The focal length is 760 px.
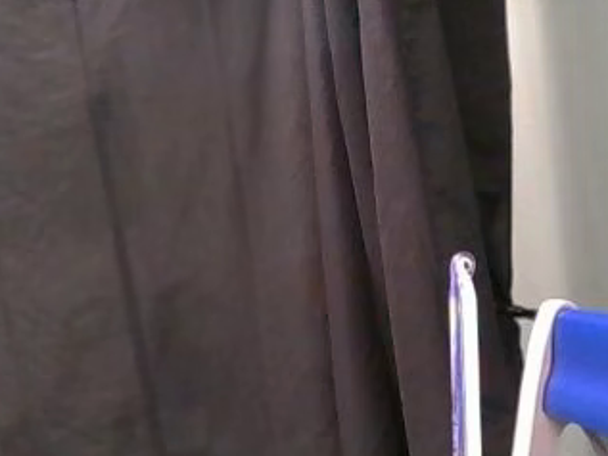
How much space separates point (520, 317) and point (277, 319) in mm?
392

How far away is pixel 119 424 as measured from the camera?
1169 millimetres

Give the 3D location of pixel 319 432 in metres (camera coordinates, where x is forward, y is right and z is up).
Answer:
(1.106, 0.024, -0.298)

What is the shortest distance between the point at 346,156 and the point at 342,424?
13.83 inches

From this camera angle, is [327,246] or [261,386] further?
[261,386]

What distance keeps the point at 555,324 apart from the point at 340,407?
0.540 metres

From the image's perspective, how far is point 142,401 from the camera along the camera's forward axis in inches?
45.98

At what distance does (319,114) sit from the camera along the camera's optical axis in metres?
1.037

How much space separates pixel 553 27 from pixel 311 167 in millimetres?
452

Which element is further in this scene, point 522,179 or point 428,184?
point 522,179

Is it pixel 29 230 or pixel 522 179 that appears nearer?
pixel 29 230

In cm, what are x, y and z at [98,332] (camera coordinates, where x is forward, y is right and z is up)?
(117.2, -29.9, -15.5)

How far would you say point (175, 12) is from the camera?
1179mm

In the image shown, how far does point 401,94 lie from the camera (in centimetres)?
88.7

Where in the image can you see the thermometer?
[465, 412]

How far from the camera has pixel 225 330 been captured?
3.820ft

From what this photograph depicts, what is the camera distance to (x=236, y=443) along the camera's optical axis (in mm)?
1160

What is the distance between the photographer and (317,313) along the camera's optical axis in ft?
3.665
